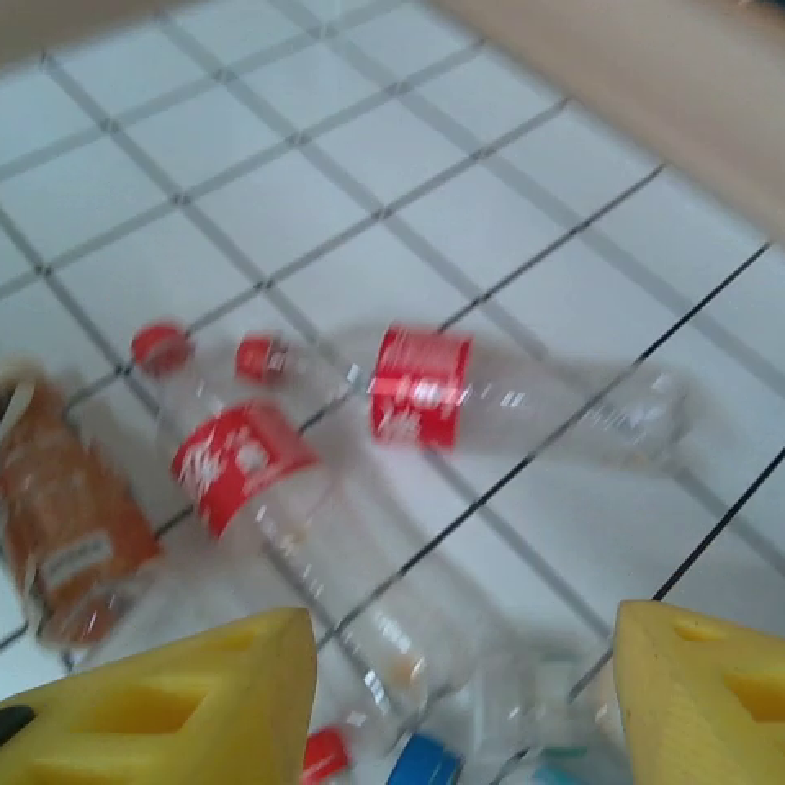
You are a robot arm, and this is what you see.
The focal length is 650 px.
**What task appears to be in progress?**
Picking up plastic bottles.

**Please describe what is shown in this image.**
Several plastic bottles, including two clear ones with red caps and red labels, lie on a white surface crossed by dark grid lines, with two yellow gripper fingers visible at the bottom.

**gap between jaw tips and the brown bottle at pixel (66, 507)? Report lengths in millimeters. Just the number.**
248

